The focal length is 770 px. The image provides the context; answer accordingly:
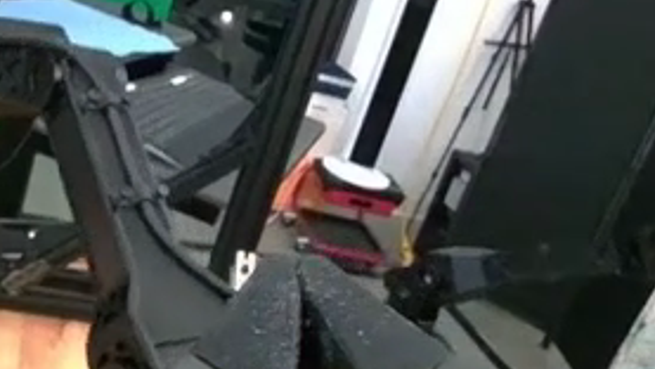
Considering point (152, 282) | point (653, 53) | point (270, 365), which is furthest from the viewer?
point (653, 53)

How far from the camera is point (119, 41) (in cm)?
130.8

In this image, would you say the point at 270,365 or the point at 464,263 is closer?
the point at 270,365

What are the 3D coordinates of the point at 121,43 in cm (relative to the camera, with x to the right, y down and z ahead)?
(-36.2, -24.7, 129.8)

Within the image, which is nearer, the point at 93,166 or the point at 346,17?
the point at 93,166

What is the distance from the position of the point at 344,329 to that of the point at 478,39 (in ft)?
11.91

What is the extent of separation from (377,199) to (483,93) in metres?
0.76

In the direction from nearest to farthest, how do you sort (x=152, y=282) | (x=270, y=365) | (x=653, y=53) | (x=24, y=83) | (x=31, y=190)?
(x=270, y=365) < (x=152, y=282) < (x=24, y=83) < (x=31, y=190) < (x=653, y=53)

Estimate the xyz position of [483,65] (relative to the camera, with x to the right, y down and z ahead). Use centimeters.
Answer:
(70.0, -55.4, 364.6)

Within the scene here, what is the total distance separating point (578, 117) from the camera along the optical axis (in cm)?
320.0

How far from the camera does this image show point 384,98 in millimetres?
3382

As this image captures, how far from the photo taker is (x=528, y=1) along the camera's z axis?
3.48 metres

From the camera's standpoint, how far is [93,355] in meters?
0.38

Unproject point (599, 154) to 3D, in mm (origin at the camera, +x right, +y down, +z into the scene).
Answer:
(1030, -119, 3127)

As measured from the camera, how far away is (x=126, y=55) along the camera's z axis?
123.9cm

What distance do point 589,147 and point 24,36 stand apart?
2.96 m

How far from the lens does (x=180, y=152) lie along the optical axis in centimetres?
108.9

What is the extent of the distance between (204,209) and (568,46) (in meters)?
2.51

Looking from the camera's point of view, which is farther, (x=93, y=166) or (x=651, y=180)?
(x=651, y=180)

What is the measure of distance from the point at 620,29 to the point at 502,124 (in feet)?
2.00

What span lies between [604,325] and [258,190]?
8.260 feet

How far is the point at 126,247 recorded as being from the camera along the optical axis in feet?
1.26

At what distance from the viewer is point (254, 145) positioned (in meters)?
0.75
